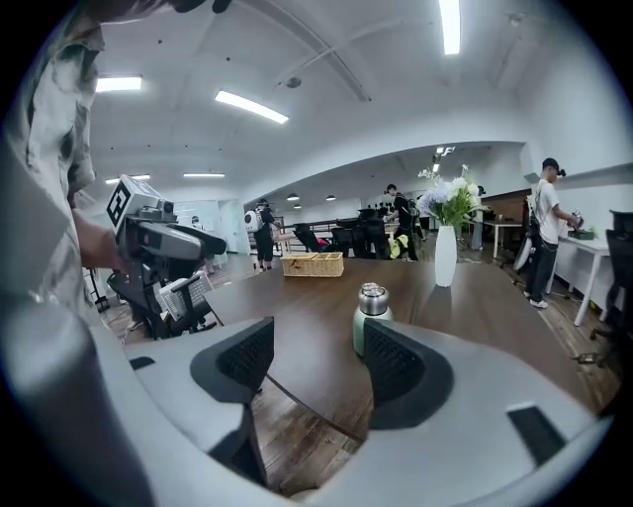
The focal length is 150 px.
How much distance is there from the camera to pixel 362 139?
2455mm

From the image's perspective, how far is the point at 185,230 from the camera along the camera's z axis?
18.4 centimetres

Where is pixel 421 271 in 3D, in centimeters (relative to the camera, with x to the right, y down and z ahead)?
(45.6, 9.5, 58.6)

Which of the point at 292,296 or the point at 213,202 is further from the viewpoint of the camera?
the point at 213,202

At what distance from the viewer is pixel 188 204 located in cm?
393.7

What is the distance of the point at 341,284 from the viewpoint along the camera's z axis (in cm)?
59.4

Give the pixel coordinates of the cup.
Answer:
(371, 317)

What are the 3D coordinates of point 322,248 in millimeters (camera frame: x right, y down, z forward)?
(66, -43, 2691)

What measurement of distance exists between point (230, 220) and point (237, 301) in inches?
232.57

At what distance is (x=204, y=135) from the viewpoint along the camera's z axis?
8.782ft

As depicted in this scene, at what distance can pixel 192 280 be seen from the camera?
2.981 ft

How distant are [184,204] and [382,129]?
5904 millimetres

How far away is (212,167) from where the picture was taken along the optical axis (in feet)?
13.142

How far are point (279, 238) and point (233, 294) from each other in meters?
2.547

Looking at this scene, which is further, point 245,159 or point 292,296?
point 245,159

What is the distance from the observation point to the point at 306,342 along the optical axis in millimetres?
310

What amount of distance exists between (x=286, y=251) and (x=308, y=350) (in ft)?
10.081

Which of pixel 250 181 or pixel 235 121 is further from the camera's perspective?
pixel 250 181
